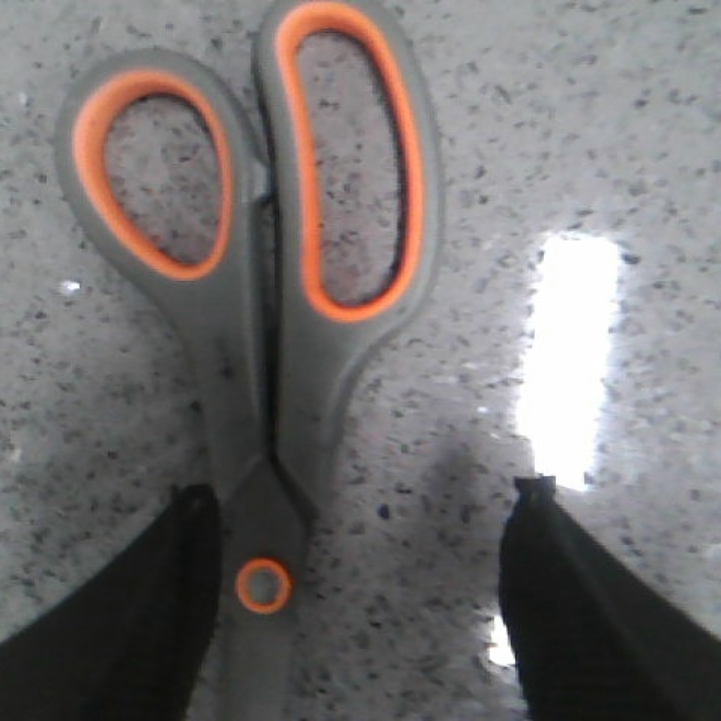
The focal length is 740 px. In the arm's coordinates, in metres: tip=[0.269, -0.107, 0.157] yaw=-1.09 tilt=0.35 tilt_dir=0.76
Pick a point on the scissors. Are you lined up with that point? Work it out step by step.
Scissors: pixel (272, 424)
Going straight down, the gripper lands at: (377, 484)
Gap right in the image ≈ -0.020 m
Gap up in the image ≈ 0.013 m
Image right, in the arm's axes = (cos(yaw), sin(yaw)) = (cos(-1.09), sin(-1.09)) = (0.462, -0.887)
Image up, in the arm's axes = (-sin(yaw), cos(yaw)) = (0.887, 0.462)
Move = gap right × image right + gap up × image up = -0.020 × (0.462, -0.887) + 0.013 × (0.887, 0.462) = (0.002, 0.024) m
Goal = tip + move = (0.269, -0.107) + (0.002, 0.024) = (0.271, -0.083) m
Distance to move = √(0.002² + 0.024²) = 0.024 m
Lined up (within 0.02 m)? 0.024 ≥ 0.02, so no
